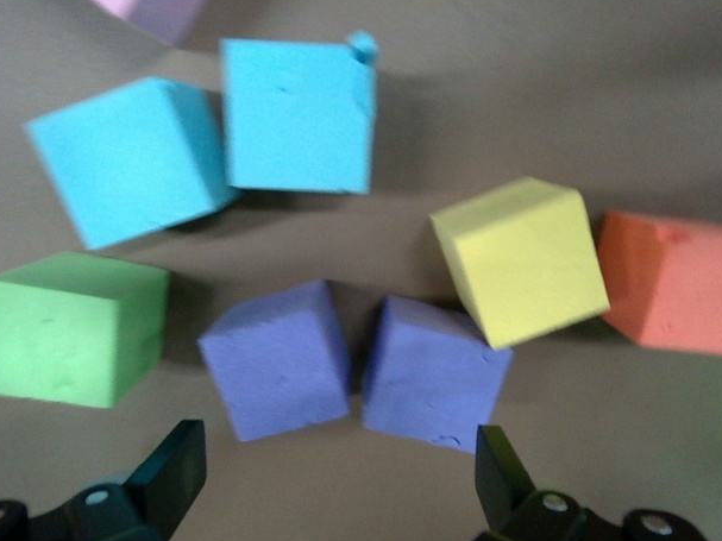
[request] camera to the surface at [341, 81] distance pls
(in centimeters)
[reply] 19.0 cm
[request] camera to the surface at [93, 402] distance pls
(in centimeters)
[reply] 23.3 cm
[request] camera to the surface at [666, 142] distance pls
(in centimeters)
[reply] 25.5 cm
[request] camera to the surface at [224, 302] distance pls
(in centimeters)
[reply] 28.0 cm
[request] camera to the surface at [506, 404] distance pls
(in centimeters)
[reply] 30.2 cm
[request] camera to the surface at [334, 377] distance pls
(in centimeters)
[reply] 22.6 cm
